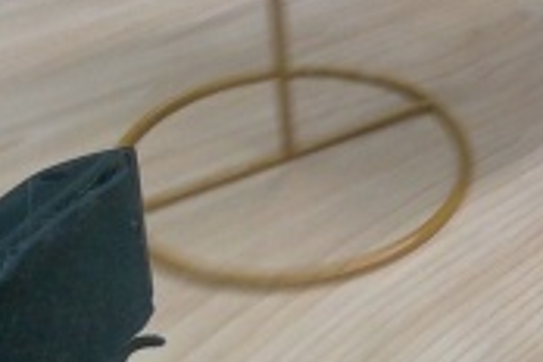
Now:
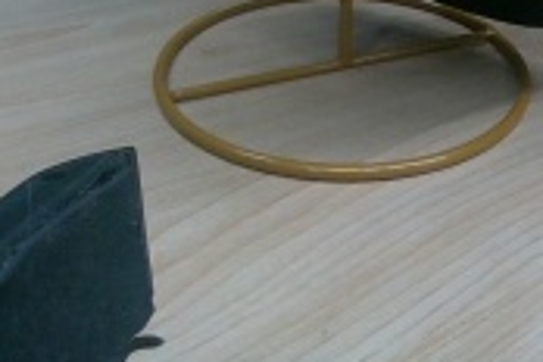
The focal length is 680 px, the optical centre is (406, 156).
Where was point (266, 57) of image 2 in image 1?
[207, 159]
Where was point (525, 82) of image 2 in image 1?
[466, 159]
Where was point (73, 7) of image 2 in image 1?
[9, 118]
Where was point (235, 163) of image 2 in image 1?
[180, 288]
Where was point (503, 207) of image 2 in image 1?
[447, 309]
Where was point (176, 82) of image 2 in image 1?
hidden
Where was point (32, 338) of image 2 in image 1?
on the gripper
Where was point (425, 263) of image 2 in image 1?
out of view
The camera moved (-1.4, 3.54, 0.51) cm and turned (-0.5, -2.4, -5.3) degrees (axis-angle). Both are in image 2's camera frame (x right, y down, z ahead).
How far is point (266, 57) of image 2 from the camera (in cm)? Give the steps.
Same point in image 1: (207, 159)
Lens distortion: small
With the camera's turn undone = (207, 159) rotated by (0.5, 2.4, 5.3) degrees = (238, 136)
Shift in y = 136 - 57 = 79 px
Pixels from centre = 136 - 156 = -20 px
Depth = (focal length * move down - pixels from centre * move ahead) / shift = (680 * 3.54 - (-20) * 0.51) / 79 = (2407.2 - (-10.2)) / 79 = 2417.4 / 79 = 30.6 cm
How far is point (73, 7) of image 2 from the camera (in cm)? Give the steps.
Same point in image 1: (9, 118)
Lens distortion: small
With the camera's turn undone = (9, 118) rotated by (0.5, 2.4, 5.3) degrees = (51, 79)
Shift in y = 79 - 7 = 72 px
Pixels from centre = 79 - 156 = -77 px
Depth = (focal length * move down - pixels from centre * move ahead) / shift = (680 * 3.54 - (-77) * 0.51) / 72 = (2407.2 - (-39.27)) / 72 = 2446.47 / 72 = 34.0 cm
